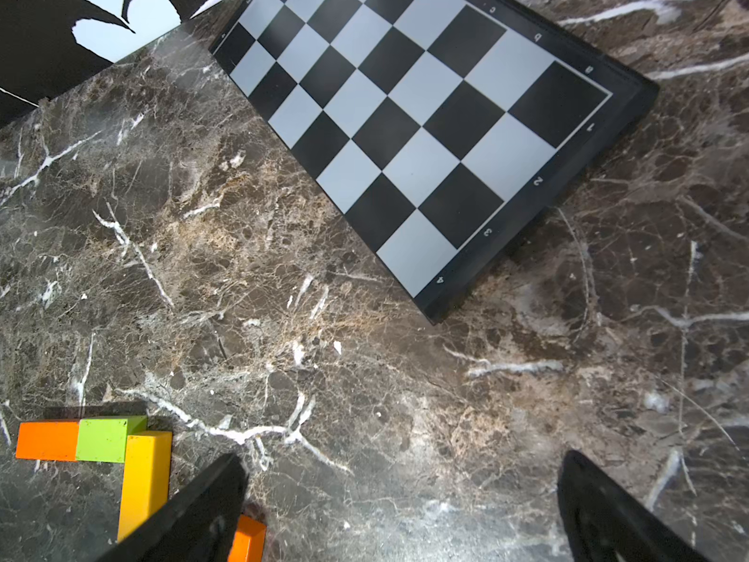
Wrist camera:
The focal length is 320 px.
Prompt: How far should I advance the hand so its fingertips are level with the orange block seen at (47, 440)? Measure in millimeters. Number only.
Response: 125

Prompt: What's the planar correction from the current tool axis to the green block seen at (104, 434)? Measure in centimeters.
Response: 23.1 to the left, then 12.2 down

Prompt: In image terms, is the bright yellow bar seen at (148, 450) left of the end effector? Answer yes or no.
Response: Yes

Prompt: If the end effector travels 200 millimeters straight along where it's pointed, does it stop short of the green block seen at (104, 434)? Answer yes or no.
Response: No

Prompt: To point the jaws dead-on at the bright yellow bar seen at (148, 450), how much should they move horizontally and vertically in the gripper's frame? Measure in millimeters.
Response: 181 to the left, then 116 down

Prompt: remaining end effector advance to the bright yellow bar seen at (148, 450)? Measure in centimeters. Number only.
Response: 9.3

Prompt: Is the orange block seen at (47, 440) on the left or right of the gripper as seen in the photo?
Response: left

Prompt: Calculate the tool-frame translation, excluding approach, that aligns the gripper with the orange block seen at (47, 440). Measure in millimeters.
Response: 302 to the left, then 146 down

